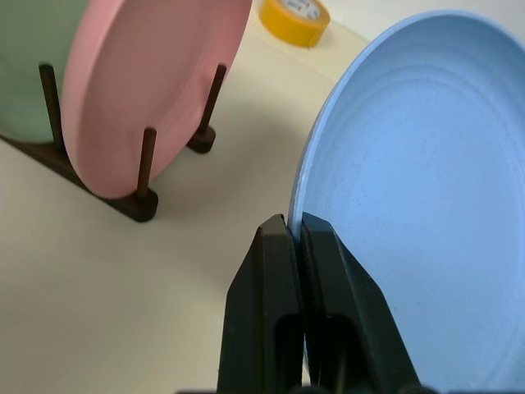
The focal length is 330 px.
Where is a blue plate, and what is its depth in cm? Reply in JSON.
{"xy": [413, 166], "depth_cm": 14.2}
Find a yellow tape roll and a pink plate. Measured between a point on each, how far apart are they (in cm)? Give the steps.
Yellow tape roll: at (298, 22), depth ≈ 48.8 cm
Pink plate: at (166, 51), depth ≈ 23.1 cm
Difference across the image ≈ 20.4 cm
Depth difference = 48.8 - 23.1 = 25.7 cm
Total distance = √(difference across the image² + depth difference²) = √(20.4² + 25.7²) = 32.8 cm
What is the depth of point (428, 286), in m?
0.141
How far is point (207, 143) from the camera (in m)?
0.323
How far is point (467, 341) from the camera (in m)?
0.147
